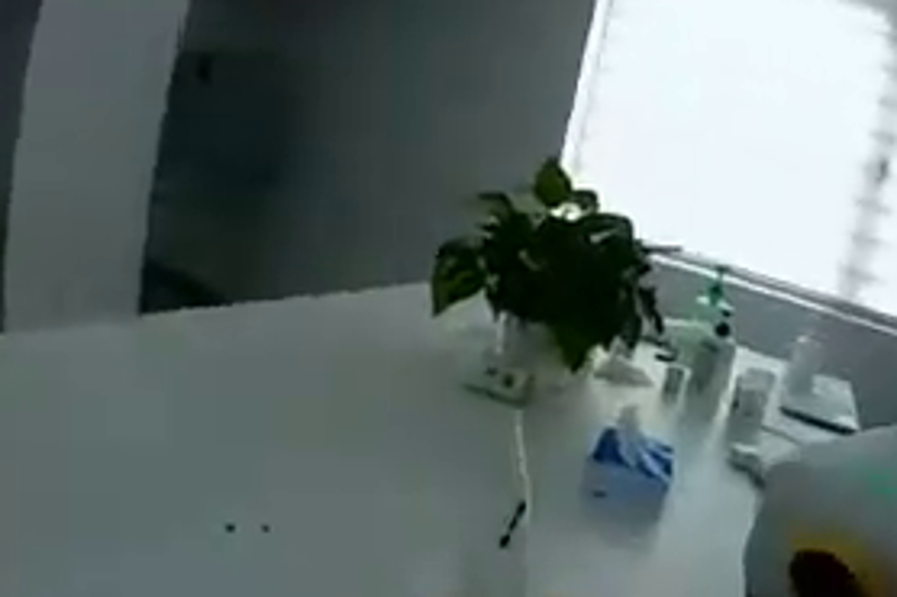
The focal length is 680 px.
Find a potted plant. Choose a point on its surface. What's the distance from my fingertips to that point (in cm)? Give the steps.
Where the fingertips would meet: pixel (456, 562), depth ≈ 12.4 cm
Potted plant: pixel (563, 272), depth ≈ 104.7 cm
Ahead = object depth − fingertip depth = 104.7 − 12.4 = 92.3 cm
Right of the fingertips ≈ 14.7 cm
Down from the fingertips ≈ -9.2 cm
Distance = √(ahead² + right² + down²) = √(92.3² + 14.7² + (-9.2)²) = 93.9 cm
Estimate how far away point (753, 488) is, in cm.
91.1
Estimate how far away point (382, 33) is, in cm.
284.4
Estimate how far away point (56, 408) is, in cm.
70.2
